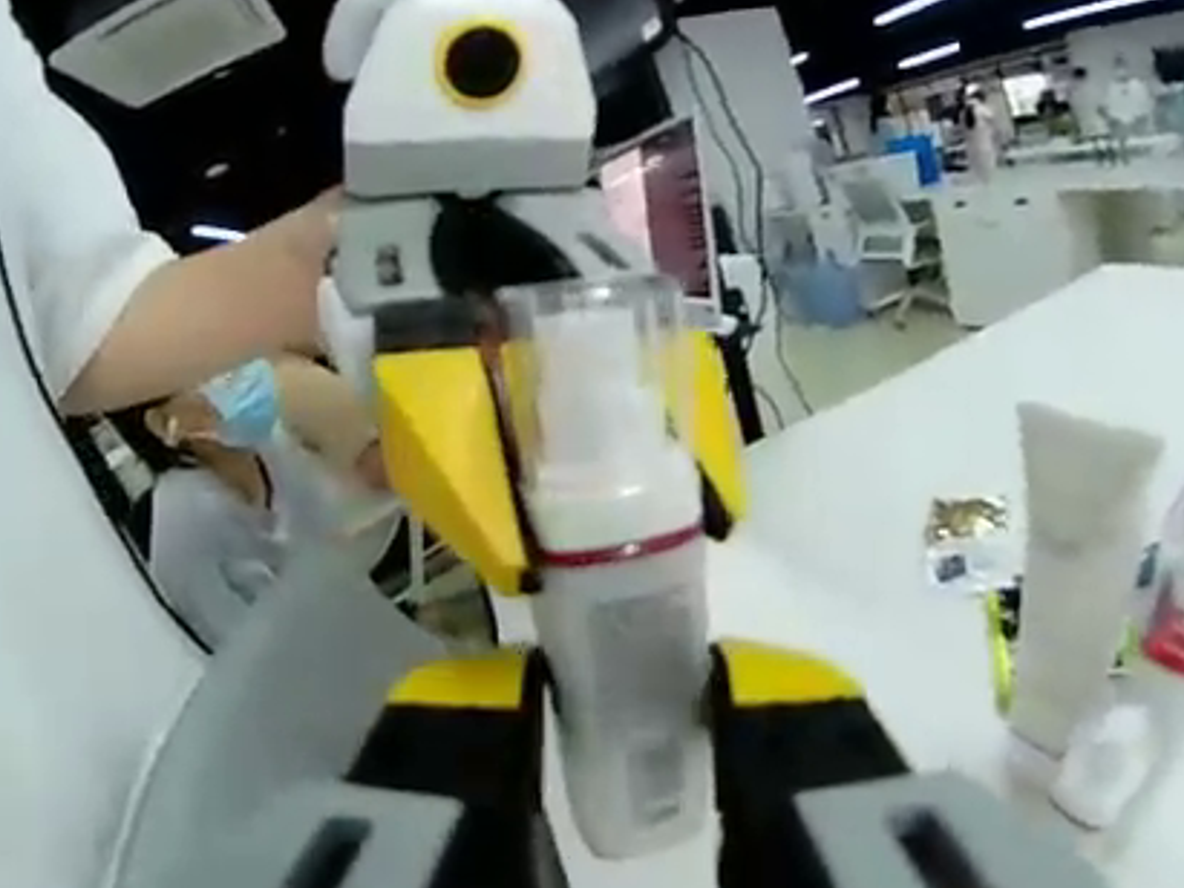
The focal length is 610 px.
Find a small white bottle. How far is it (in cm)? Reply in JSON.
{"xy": [594, 370], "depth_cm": 8.1}
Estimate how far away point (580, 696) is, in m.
0.092
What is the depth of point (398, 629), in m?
0.342
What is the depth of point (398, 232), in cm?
15.3
